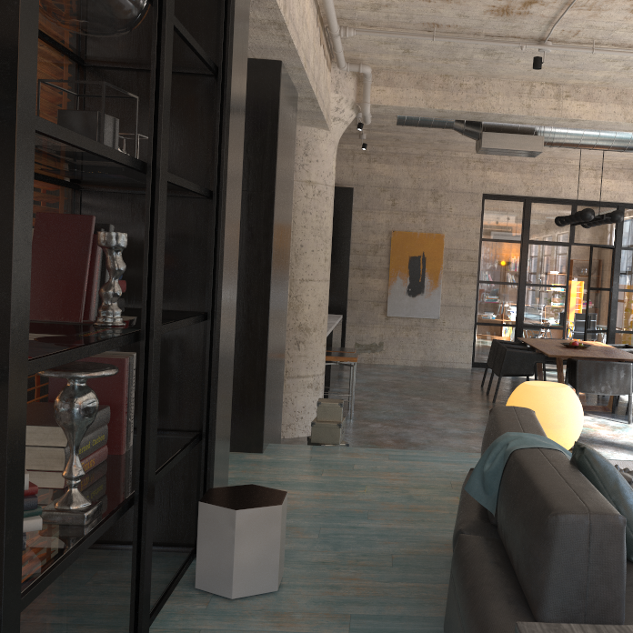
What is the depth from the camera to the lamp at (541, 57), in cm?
663.4
